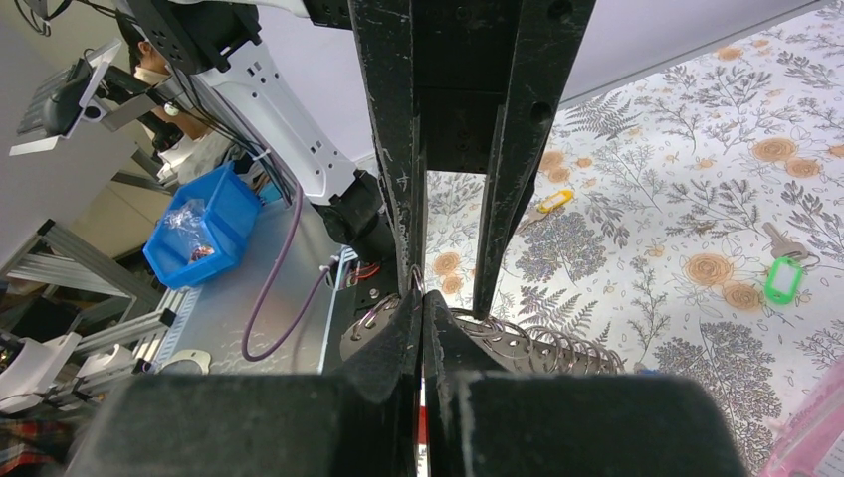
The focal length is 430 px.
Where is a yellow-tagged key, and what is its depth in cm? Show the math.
Location: (563, 196)
Edge pixels: (539, 210), (572, 191)
Size in the image = √((572 - 539)² + (210 - 191)²) = 38 px
True size ≈ 5.1 cm
Depth = focal length × true size / size in the image = 430 × 5.1 / 38 = 57.7 cm
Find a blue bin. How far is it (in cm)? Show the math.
Location: (233, 204)
Edge pixels: (148, 259), (258, 200)
Size in the image = √((258 - 148)² + (259 - 200)²) = 125 px
True size ≈ 24.1 cm
Depth = focal length × true size / size in the image = 430 × 24.1 / 125 = 82.9 cm
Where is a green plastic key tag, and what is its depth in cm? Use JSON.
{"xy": [786, 270], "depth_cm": 38.5}
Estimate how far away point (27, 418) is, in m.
0.803
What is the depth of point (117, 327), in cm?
84.3
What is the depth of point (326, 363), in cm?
56.6
